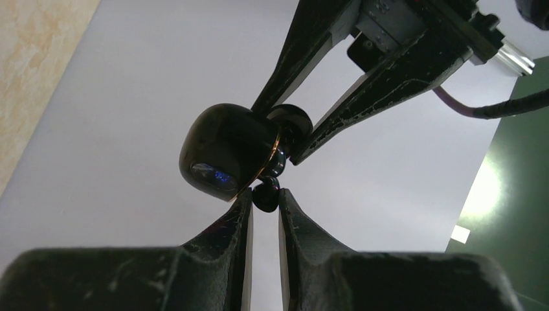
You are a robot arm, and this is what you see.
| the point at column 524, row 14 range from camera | 18.0 centimetres |
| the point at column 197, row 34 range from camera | 52.6 centimetres |
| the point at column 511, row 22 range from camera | 65.7 centimetres |
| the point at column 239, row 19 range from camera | 54.6 centimetres |
